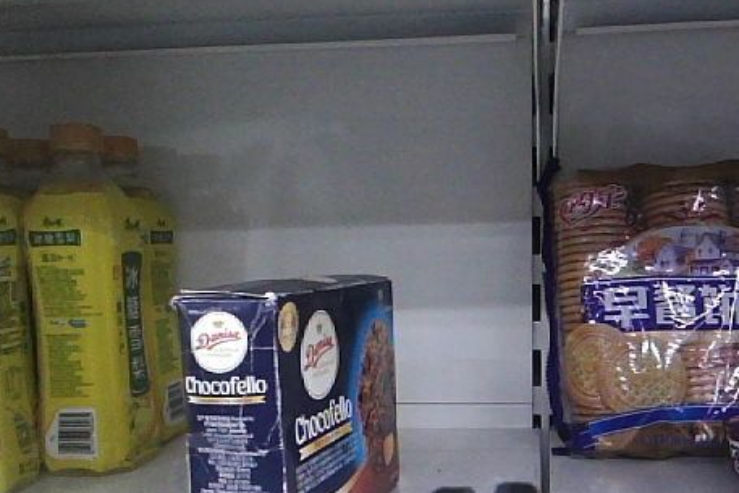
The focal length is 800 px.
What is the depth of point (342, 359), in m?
0.370
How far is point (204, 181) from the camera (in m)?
0.596
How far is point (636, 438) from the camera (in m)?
0.487
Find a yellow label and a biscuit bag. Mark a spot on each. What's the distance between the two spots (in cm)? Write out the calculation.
Yellow label: pixel (0, 438), depth ≈ 45.2 cm
Biscuit bag: pixel (691, 273), depth ≈ 48.8 cm
Offset in the image plane ≈ 40.8 cm
Depth offset = 48.8 − 45.2 = 3.6 cm
Total distance = √(offset in the image plane² + depth offset²) = √(40.8² + 3.6²) = 41.0 cm
